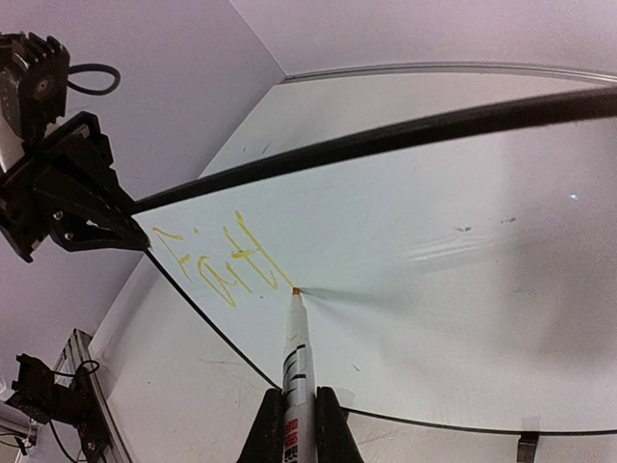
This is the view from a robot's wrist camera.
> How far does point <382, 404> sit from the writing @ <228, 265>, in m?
0.144 metres
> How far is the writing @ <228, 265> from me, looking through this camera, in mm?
158 millimetres
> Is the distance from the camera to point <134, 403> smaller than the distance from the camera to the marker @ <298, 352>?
no
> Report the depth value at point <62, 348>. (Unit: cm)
54.8 centimetres
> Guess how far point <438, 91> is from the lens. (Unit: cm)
41.0 centimetres
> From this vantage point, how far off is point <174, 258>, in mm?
182 millimetres
